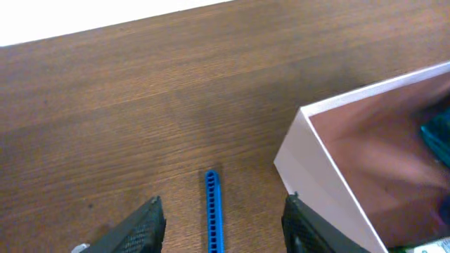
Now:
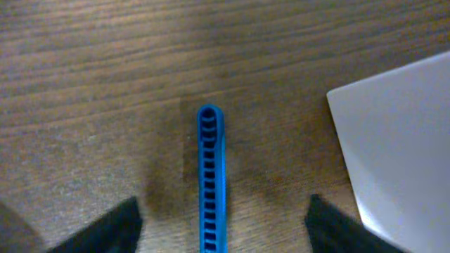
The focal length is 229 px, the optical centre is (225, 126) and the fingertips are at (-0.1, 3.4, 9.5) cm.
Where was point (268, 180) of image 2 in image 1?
[246, 211]
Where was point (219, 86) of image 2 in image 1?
[217, 163]
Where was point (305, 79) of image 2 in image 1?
[262, 156]
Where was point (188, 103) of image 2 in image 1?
[201, 172]
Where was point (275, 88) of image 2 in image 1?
[246, 161]
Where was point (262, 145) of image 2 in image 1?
[241, 191]
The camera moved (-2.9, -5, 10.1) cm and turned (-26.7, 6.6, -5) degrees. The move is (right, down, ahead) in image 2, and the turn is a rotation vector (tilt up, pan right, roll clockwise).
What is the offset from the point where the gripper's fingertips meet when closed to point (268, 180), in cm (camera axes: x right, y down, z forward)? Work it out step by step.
In image 1: (246, 211)
Lens distortion: small
Without the rotation = (246, 211) rotated by (26.7, -6.6, 5) degrees = (216, 101)
Disparity in y = 101 - 180 = -79 px
Pixels from centre = 101 - 126 = -25 px
Depth = (focal length × move down - pixels from centre × move ahead) / disparity = (229 × (-5) - (-25) × 10.1) / (-79) = (-1145 - (-252.5)) / (-79) = -892.5 / (-79) = 11.3 cm
Right of the camera = (x - centre x) × depth / focal length = (268 - 225) × 11.3 / 229 = 2.1 cm
Down from the camera = (y - centre y) × depth / focal length = (180 - 126) × 11.3 / 229 = 2.7 cm
From the fingertips = (right, down, depth) - fingertips = (2.1, 2.7, 11.3) - (-0.1, 3.4, 9.5) = (2.2, -0.7, 1.8) cm
Between the fingers? no
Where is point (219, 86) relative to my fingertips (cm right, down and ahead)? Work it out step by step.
In image 1: (217, 163)
Lens distortion: small
Without the rotation = (217, 163) rotated by (26.7, -6.6, 5) degrees = (191, 51)
Disparity in y = 51 - 86 = -35 px
Pixels from centre = 51 - 126 = -75 px
Depth = (focal length × move down - pixels from centre × move ahead) / disparity = (229 × (-5) - (-75) × 10.1) / (-35) = (-1145 - (-757.5)) / (-35) = -387.5 / (-35) = 11.1 cm
Right of the camera = (x - centre x) × depth / focal length = (219 - 225) × 11.1 / 229 = -0.3 cm
Down from the camera = (y - centre y) × depth / focal length = (86 - 126) × 11.1 / 229 = -1.9 cm
From the fingertips = (right, down, depth) - fingertips = (-0.3, -1.9, 11.1) - (-0.1, 3.4, 9.5) = (-0.2, -5.3, 1.6) cm
Between the fingers? no
